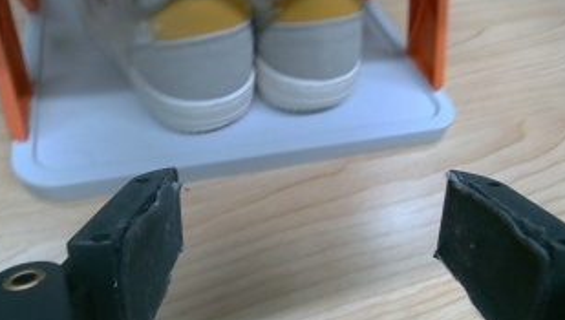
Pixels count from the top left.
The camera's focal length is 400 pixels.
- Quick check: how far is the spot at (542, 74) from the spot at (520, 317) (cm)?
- Close to 29.1 centimeters.
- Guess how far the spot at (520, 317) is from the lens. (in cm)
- 7.3 centimeters or so.
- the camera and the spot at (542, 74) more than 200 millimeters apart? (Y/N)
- Y
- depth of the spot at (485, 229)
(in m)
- Approximately 0.083 meters.
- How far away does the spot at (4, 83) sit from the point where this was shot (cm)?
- Approximately 17.6 centimeters.
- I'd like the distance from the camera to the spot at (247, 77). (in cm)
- 20.4 centimeters or so.
